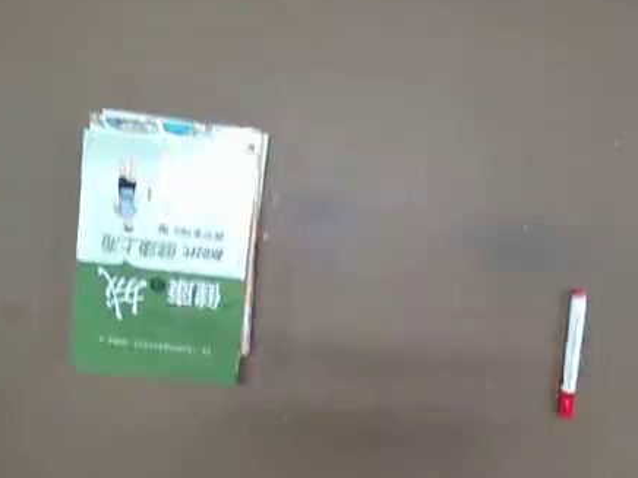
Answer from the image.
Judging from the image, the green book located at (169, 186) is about 264 millimeters long.
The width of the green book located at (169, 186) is 178 millimeters.
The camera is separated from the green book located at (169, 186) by 572 millimeters.
